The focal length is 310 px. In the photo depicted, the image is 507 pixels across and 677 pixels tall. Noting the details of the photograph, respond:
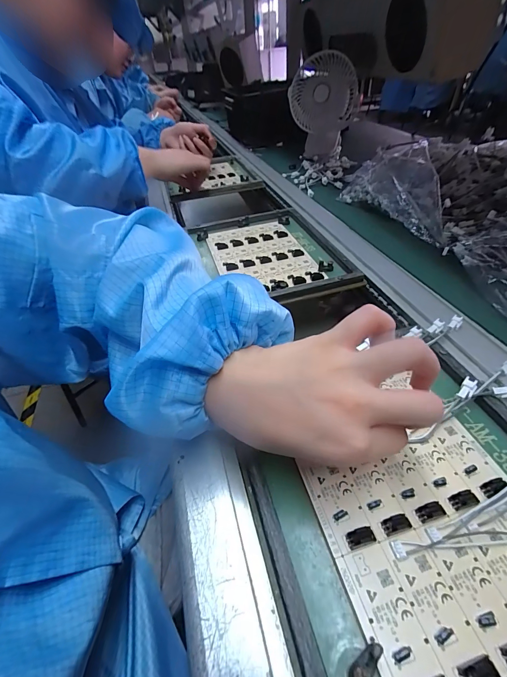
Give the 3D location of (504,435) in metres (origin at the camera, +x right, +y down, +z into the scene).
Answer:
(0.185, 0.071, 0.231)

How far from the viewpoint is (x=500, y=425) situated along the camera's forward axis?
0.769 ft

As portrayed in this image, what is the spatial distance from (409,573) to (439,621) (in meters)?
0.022

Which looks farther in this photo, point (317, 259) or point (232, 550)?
point (317, 259)

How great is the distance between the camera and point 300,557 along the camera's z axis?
0.619 feet

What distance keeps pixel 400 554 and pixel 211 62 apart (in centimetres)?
232.7

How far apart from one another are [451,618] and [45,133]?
1.891 ft

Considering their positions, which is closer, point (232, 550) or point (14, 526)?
point (232, 550)

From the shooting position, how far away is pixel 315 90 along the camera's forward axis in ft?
2.252

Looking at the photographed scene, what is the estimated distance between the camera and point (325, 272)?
0.409 meters

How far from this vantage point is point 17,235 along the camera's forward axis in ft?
0.767

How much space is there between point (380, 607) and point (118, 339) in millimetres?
252

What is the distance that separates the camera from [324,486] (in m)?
0.215

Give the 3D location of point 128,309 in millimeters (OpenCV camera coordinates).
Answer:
(-92, -21, 232)

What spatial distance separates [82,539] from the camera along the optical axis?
0.248m

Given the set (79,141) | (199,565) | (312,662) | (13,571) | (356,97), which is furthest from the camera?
(356,97)

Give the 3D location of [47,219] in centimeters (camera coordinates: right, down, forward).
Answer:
(-16.4, -9.5, 25.0)

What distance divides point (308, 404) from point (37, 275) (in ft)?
0.764

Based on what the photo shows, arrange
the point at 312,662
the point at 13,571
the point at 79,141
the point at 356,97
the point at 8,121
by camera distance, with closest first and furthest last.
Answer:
the point at 312,662 < the point at 13,571 < the point at 8,121 < the point at 79,141 < the point at 356,97

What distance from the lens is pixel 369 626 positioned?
16.4 centimetres

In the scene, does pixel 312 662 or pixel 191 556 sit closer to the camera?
pixel 312 662

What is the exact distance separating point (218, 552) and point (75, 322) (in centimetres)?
20.2

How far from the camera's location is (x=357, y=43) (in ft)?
2.111
